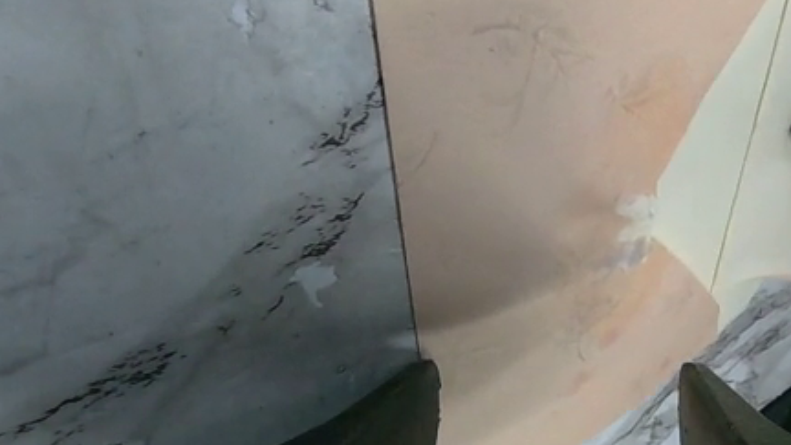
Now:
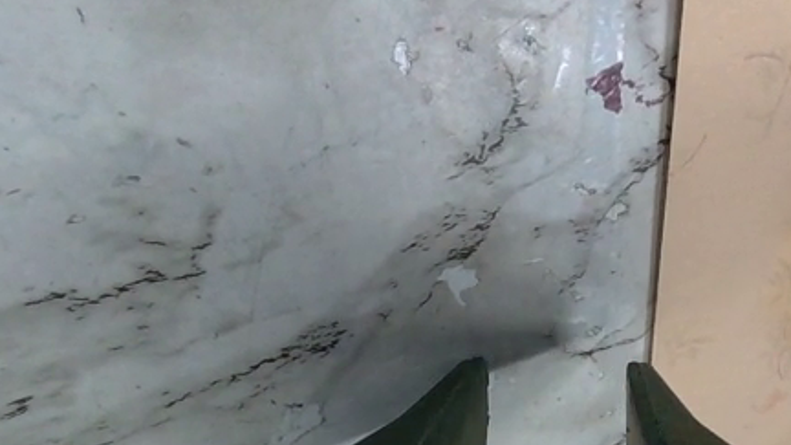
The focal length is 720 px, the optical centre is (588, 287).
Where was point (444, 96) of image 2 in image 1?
[296, 65]
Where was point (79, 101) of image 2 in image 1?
out of view
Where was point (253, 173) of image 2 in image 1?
[37, 169]
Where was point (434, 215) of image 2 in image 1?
[286, 207]
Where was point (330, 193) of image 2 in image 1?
[150, 190]
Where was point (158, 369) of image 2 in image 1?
out of view
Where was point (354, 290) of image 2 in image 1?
[185, 303]
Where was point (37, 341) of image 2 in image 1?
out of view
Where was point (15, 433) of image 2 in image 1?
out of view
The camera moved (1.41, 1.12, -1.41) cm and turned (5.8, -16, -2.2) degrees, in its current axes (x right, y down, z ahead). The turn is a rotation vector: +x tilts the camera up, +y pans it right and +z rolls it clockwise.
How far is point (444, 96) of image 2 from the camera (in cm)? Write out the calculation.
In image 1: (296, 65)
Lens distortion: small
With the camera's turn undone = (296, 65) rotated by (-5.8, 16, 2.2) degrees = (522, 149)
Disparity in x = 522 − 444 = 78 px
Pixels from centre = 522 − 588 = -66 px
Depth = (focal length × move right − pixels from centre × move ahead) ÷ disparity = (720 × 1.41 − (-66) × (-1.41)) ÷ 78 = (1015.2 − 93.06) ÷ 78 = 922.14 ÷ 78 = 11.8 cm
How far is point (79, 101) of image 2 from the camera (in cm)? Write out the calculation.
In image 1: out of view, so can't triangulate
Depth by eye ≈ 9.4 cm
